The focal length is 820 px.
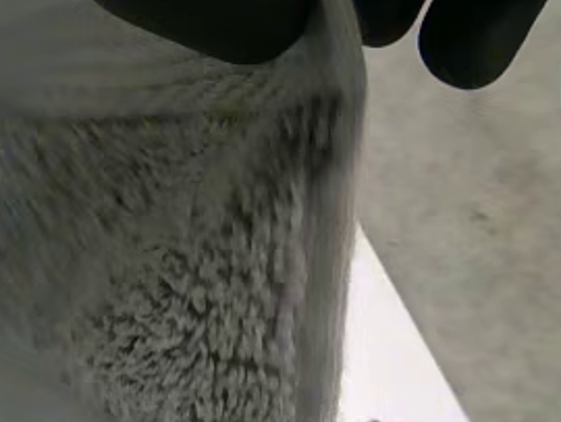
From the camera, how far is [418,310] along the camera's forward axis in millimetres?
771

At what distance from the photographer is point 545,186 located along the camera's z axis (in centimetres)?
68.5

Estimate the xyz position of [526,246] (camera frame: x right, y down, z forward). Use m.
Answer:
(0.215, 0.031, 0.707)

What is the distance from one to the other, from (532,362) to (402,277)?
13.9 cm

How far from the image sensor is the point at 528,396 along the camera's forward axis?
74.2 centimetres

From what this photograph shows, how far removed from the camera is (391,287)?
768 millimetres

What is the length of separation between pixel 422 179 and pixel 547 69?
151 millimetres

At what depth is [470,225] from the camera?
726 mm

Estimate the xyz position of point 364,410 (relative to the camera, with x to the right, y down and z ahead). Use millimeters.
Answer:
(66, 151, 645)

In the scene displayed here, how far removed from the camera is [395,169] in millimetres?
746

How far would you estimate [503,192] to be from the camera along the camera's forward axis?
70.4 cm

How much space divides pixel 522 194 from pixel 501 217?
2.8 cm

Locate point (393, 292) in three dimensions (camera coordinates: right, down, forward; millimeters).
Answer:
(106, 74, 767)

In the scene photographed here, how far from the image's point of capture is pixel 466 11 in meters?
0.141

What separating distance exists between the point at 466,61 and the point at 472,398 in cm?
67.3

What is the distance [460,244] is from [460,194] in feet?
0.152

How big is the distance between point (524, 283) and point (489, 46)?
61.0cm

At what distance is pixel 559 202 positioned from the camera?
2.240 feet
